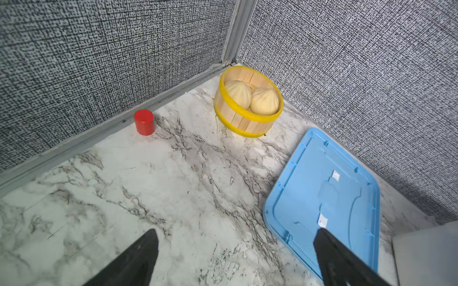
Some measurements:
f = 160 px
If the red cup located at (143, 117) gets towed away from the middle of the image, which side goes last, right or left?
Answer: right
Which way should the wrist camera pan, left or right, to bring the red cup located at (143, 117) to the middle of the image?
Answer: left
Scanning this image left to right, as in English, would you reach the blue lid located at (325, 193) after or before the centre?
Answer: after
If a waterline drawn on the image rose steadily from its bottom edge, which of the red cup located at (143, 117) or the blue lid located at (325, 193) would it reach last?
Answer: the red cup
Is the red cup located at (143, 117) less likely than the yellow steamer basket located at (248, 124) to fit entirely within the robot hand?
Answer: no
